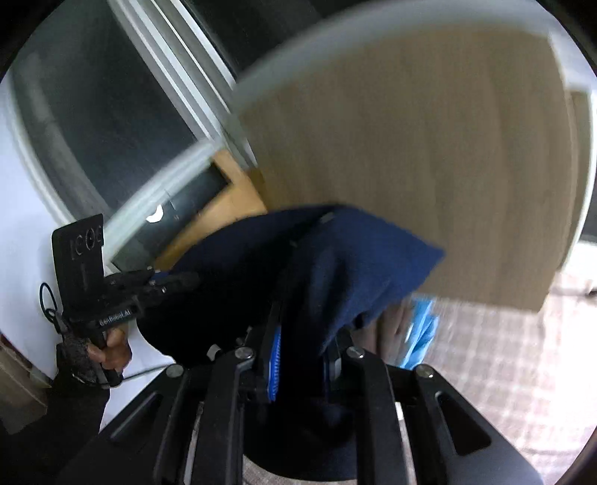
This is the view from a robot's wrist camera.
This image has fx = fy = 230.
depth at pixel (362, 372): 67 millimetres
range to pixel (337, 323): 91 millimetres
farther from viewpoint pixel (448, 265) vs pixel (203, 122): Pixel (203, 122)
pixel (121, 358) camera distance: 161 millimetres
